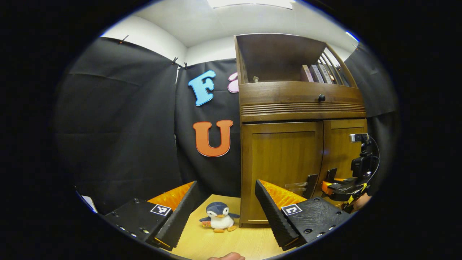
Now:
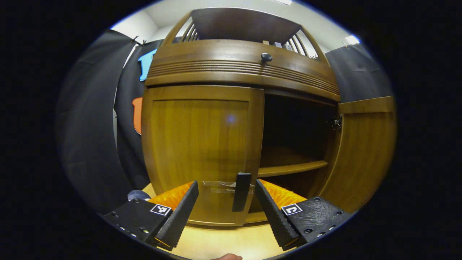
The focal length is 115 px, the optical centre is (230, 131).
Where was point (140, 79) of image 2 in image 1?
[197, 104]
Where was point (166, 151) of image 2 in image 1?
[262, 168]
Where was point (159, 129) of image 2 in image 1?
[259, 153]
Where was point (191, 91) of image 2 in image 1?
[281, 127]
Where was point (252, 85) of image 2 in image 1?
[316, 120]
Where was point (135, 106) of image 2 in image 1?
[196, 130]
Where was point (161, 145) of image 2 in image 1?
[258, 164]
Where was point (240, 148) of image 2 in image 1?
[310, 161]
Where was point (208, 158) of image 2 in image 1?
[291, 170]
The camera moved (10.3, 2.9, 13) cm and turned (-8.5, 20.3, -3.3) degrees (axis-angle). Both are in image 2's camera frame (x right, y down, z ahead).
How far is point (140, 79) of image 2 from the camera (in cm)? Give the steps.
In image 1: (197, 104)
Lens distortion: too large to triangulate
Depth ≈ 54.4 cm
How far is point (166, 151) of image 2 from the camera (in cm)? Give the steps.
In image 1: (262, 168)
Lens distortion: too large to triangulate
Depth ≈ 20.8 cm
